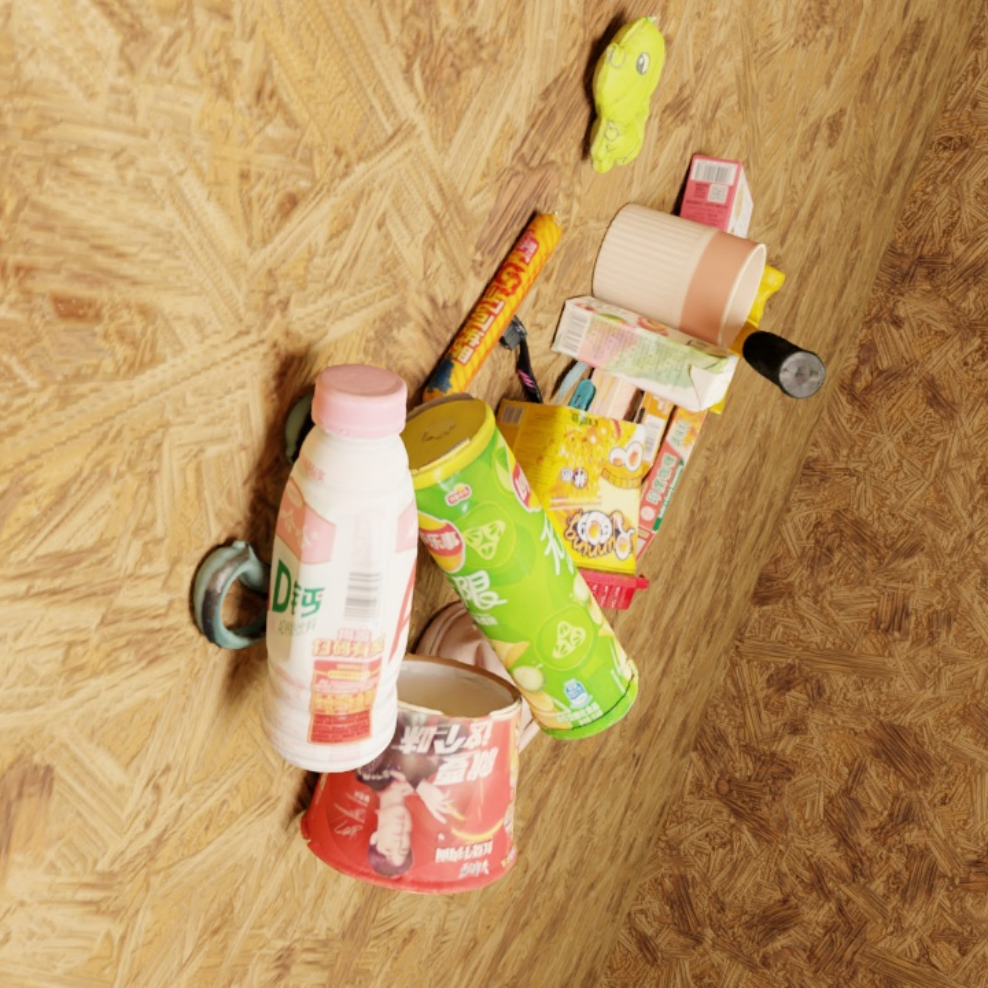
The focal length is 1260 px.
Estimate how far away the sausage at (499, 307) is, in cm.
74.3
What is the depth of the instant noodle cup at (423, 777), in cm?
78.6
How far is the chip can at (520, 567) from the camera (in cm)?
72.7
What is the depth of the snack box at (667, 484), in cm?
109.7
